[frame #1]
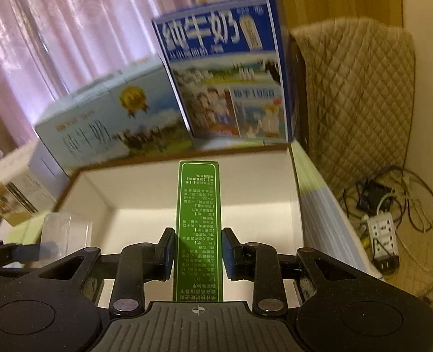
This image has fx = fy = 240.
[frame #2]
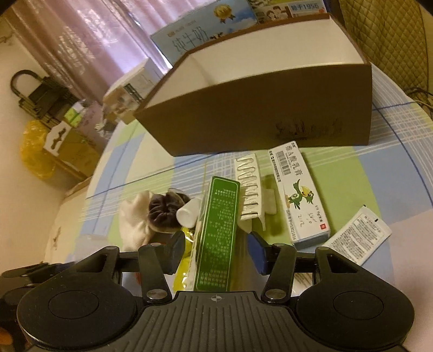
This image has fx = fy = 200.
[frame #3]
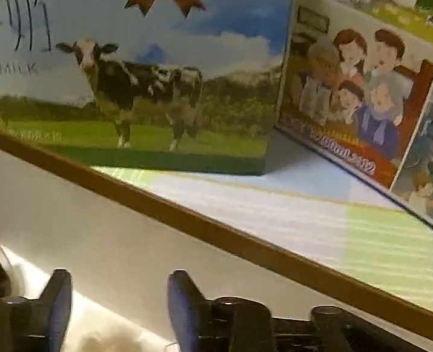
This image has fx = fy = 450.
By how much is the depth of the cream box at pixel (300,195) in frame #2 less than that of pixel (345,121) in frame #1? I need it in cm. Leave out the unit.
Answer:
35.2
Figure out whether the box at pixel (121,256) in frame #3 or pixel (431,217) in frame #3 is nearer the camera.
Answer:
box at pixel (121,256) in frame #3
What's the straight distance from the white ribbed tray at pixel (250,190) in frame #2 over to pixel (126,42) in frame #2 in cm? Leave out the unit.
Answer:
162.1
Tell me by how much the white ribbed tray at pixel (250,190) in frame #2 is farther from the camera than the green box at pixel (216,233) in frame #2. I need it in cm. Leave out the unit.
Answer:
3.7
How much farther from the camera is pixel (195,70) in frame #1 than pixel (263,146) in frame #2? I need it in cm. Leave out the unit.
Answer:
14.7
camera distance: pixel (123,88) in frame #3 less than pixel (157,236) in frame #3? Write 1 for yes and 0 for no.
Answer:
0
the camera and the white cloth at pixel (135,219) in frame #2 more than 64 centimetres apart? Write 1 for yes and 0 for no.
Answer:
0
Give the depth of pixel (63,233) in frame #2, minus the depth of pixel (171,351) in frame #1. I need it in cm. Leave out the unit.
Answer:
107.5
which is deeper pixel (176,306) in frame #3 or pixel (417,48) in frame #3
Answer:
pixel (417,48) in frame #3
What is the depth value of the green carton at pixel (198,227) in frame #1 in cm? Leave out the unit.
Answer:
14.2
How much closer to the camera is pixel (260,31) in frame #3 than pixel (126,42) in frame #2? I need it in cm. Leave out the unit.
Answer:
88.2
